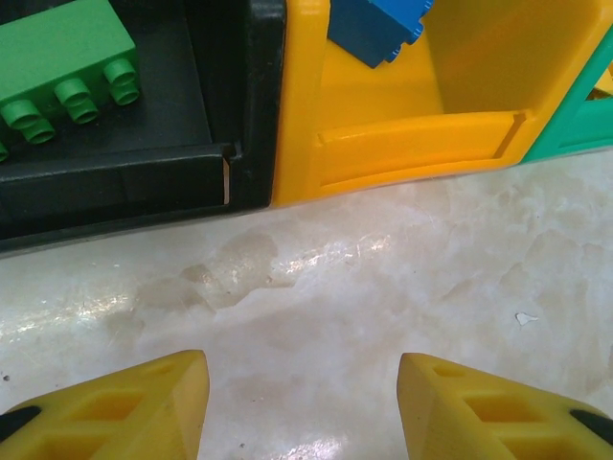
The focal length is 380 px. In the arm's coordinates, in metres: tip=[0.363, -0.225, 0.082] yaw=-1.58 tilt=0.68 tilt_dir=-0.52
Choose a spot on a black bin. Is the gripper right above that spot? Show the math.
Black bin: at (115, 181)
Where the gripper would land: (242, 335)
Error right in the image ≈ -0.047 m
Error up in the image ≈ 0.050 m
Image right, in the arm's axes = (cos(yaw), sin(yaw)) = (cos(-1.58), sin(-1.58)) = (-0.009, -1.000)
Image up, in the arm's axes = (-sin(yaw), cos(yaw)) = (1.000, -0.009)
Move = error right × image right + error up × image up = -0.047 × (-0.009, -1.000) + 0.050 × (1.000, -0.009) = (0.050, 0.047) m
Target = tip + move = (0.363, -0.225) + (0.050, 0.047) = (0.413, -0.178) m
Distance to move = √(0.050² + 0.047²) = 0.069 m
Lined up (within 0.02 m)? 0.069 ≥ 0.02, so no
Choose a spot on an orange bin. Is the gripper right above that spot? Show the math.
Orange bin: at (402, 144)
Where the gripper would land: (242, 335)
Error right in the image ≈ 0.047 m
Error up in the image ≈ 0.072 m
Image right, in the arm's axes = (cos(yaw), sin(yaw)) = (cos(-1.58), sin(-1.58)) = (-0.009, -1.000)
Image up, in the arm's axes = (-sin(yaw), cos(yaw)) = (1.000, -0.009)
Move = error right × image right + error up × image up = 0.047 × (-0.009, -1.000) + 0.072 × (1.000, -0.009) = (0.072, -0.048) m
Target = tip + move = (0.363, -0.225) + (0.072, -0.048) = (0.435, -0.273) m
Distance to move = √(0.072² + (-0.048)²) = 0.087 m
Lined up (within 0.02 m)? 0.087 ≥ 0.02, so no
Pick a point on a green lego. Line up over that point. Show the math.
Green lego: at (56, 57)
Where the gripper would land: (242, 335)
Error right in the image ≈ -0.066 m
Error up in the image ≈ 0.087 m
Image right, in the arm's axes = (cos(yaw), sin(yaw)) = (cos(-1.58), sin(-1.58)) = (-0.009, -1.000)
Image up, in the arm's axes = (-sin(yaw), cos(yaw)) = (1.000, -0.009)
Move = error right × image right + error up × image up = -0.066 × (-0.009, -1.000) + 0.087 × (1.000, -0.009) = (0.088, 0.065) m
Target = tip + move = (0.363, -0.225) + (0.088, 0.065) = (0.451, -0.160) m
Distance to move = √(0.088² + 0.065²) = 0.109 m
Lined up already (within 0.02 m)? 0.109 ≥ 0.02, so no
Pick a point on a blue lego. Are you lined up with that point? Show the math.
Blue lego: at (377, 29)
Where the gripper would land: (242, 335)
Error right in the image ≈ 0.048 m
Error up in the image ≈ 0.128 m
Image right, in the arm's axes = (cos(yaw), sin(yaw)) = (cos(-1.58), sin(-1.58)) = (-0.009, -1.000)
Image up, in the arm's axes = (-sin(yaw), cos(yaw)) = (1.000, -0.009)
Move = error right × image right + error up × image up = 0.048 × (-0.009, -1.000) + 0.128 × (1.000, -0.009) = (0.128, -0.049) m
Target = tip + move = (0.363, -0.225) + (0.128, -0.049) = (0.491, -0.274) m
Distance to move = √(0.128² + (-0.049)²) = 0.137 m
Lined up (within 0.02 m)? 0.137 ≥ 0.02, so no
